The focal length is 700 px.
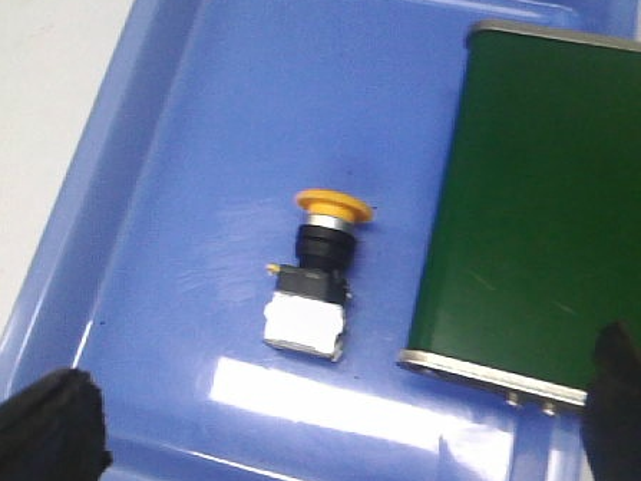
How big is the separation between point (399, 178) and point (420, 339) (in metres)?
0.115

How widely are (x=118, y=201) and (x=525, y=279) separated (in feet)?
0.691

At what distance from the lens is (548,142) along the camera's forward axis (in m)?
0.295

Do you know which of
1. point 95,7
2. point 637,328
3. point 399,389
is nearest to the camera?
point 637,328

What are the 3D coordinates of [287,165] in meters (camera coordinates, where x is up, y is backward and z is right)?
(0.040, -0.377, -0.018)

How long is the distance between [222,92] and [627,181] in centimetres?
21.9

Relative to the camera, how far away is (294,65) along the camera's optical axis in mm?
397

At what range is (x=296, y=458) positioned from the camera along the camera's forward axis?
0.328 metres

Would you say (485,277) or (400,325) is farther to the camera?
(400,325)

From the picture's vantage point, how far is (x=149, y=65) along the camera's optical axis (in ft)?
1.240

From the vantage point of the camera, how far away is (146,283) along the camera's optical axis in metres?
0.365

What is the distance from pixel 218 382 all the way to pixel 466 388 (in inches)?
4.68

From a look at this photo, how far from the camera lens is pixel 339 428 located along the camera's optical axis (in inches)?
13.00

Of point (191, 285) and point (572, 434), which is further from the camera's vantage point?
point (191, 285)

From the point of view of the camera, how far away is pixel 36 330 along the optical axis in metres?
0.334

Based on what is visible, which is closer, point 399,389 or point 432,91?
point 399,389

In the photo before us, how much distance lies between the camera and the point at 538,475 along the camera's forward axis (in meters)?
0.296

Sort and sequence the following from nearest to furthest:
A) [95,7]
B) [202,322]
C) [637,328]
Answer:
[637,328] < [202,322] < [95,7]

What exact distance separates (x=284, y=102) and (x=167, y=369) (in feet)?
0.509

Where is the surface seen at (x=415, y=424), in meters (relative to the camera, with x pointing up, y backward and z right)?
(-0.085, -0.327, 0.044)

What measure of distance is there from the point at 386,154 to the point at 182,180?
110 mm

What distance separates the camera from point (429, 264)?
11.41 inches

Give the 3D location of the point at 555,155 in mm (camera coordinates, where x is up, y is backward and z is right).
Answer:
(35, -292, 98)
